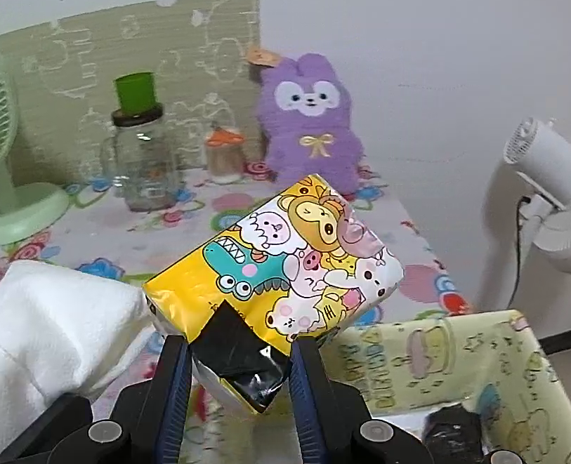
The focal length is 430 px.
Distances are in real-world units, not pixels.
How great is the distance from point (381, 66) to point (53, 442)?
691 mm

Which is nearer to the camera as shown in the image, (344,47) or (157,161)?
(157,161)

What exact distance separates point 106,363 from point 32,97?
65.3 centimetres

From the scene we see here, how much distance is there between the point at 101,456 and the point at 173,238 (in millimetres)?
467

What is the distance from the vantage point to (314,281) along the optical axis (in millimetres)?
132

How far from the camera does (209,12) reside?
58.4cm

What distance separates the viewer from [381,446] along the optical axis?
7.3cm

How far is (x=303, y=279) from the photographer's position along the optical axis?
132 mm

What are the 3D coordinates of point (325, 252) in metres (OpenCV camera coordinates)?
(0.013, 0.006, 0.138)

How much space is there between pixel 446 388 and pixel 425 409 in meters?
0.023

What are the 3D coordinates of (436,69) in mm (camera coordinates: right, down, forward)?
(263, -275, 674)

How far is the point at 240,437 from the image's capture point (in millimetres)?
231

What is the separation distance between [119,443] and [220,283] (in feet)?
0.199

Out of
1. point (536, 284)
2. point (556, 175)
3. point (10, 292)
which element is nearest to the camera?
point (10, 292)

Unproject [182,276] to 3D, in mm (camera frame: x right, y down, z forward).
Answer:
(-30, 13, 122)

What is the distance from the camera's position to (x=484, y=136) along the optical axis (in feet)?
2.459

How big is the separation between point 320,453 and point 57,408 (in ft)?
0.252

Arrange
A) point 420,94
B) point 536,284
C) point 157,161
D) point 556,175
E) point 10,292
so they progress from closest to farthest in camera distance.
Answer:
point 10,292 < point 157,161 < point 556,175 < point 420,94 < point 536,284

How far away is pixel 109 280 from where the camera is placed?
13.1 centimetres

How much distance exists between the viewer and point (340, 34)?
2.058 feet

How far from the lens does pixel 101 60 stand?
0.592 metres

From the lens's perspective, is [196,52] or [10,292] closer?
[10,292]

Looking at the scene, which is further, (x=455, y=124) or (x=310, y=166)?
(x=455, y=124)
